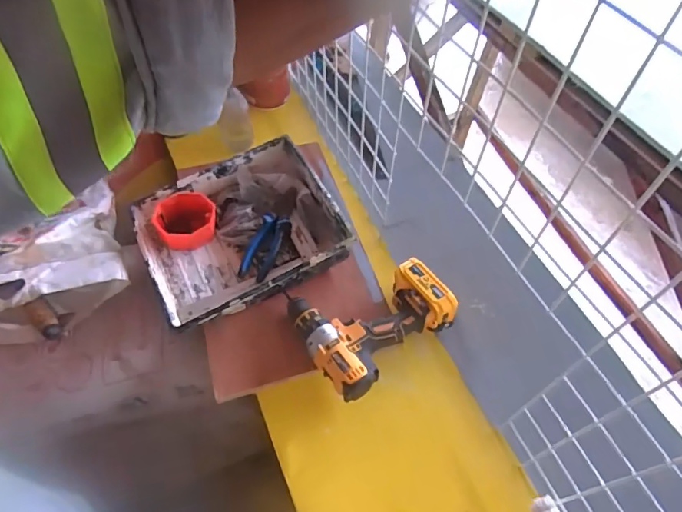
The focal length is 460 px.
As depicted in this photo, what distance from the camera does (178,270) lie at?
798 mm

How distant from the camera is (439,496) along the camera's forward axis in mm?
644

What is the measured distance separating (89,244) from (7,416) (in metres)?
0.298

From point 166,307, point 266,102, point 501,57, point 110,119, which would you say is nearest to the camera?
point 110,119

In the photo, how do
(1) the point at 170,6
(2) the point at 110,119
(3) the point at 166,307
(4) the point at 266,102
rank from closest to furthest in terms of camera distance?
(1) the point at 170,6, (2) the point at 110,119, (3) the point at 166,307, (4) the point at 266,102

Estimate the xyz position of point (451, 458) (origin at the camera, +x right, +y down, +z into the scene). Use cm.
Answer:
(16.3, 29.8, 67.4)

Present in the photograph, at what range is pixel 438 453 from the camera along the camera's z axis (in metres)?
0.679

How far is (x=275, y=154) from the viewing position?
89.9 cm

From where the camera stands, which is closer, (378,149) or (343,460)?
(343,460)

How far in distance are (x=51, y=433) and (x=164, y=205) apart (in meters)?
0.431

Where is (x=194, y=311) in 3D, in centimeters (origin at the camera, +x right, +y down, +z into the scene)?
(-23.8, 9.1, 74.6)

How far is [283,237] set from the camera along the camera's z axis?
0.823 metres

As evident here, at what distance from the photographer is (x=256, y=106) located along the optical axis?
1.077 metres

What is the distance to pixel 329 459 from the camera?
66.4 cm

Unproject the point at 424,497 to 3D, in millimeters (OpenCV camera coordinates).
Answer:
(117, 338, 642)

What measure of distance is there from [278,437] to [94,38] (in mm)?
620

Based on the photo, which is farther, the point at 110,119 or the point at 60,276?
the point at 60,276

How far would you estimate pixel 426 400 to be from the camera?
2.366 feet

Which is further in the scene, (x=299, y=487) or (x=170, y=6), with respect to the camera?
(x=299, y=487)

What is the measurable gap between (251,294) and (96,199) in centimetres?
42.4

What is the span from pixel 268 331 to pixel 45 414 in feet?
1.238

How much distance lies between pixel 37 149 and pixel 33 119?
0.016 m

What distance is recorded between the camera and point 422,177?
812mm
